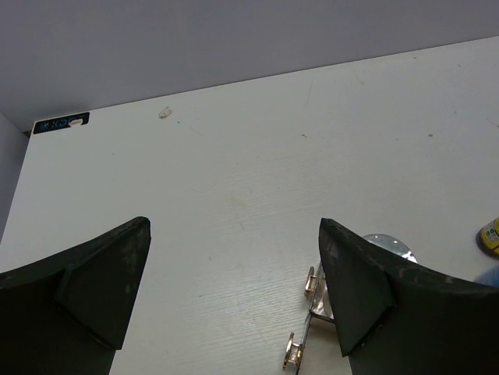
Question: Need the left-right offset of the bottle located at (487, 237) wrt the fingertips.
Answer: right: 12.2 inches

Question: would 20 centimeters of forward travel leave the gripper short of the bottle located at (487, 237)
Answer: no

